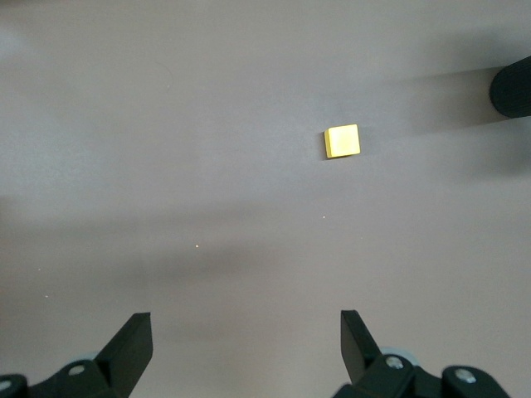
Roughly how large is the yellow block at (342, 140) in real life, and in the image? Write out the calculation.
True span ≈ 5.7 cm
Edge pixels: (325, 143), (359, 138)
Apparent span = √((359 - 325)² + (143 - 138)²) = 34 px
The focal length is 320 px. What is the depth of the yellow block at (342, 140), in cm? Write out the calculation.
Distance = focal length · true span / apparent span = 320 · 5.7 / 34 = 53.6 cm
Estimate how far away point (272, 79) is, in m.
0.576
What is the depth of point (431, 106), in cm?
57.8
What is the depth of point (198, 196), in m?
0.598
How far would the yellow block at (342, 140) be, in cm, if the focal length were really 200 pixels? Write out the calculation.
Distance = focal length · true span / apparent span = 200 · 5.7 / 34 = 33.5 cm
